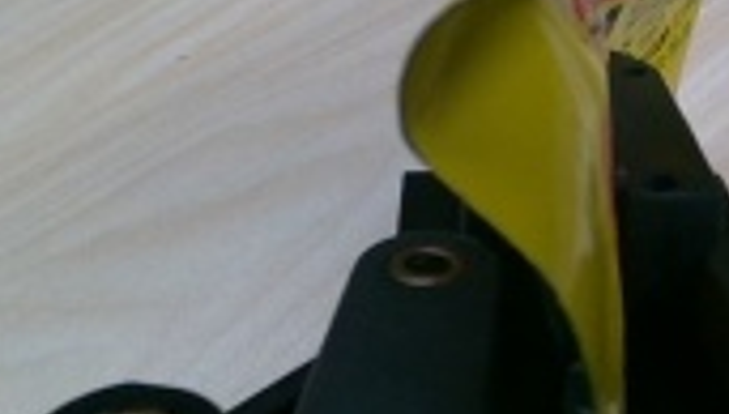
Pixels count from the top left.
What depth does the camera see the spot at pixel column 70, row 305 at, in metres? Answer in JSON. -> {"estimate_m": 0.191}
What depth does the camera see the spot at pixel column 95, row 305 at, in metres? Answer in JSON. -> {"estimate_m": 0.191}
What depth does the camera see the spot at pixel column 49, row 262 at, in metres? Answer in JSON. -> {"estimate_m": 0.197}
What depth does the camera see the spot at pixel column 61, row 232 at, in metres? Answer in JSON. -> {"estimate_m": 0.201}
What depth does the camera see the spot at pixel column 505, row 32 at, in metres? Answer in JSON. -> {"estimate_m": 0.075}
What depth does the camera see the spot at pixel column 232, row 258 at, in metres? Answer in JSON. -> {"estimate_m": 0.195}
